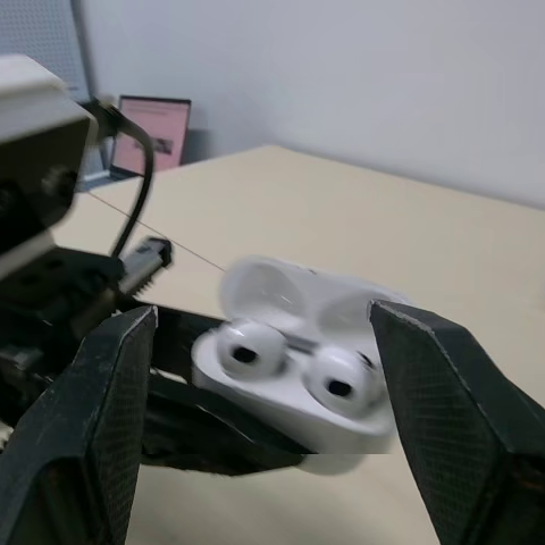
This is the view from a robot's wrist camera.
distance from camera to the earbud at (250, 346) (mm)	114
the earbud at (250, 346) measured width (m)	0.018
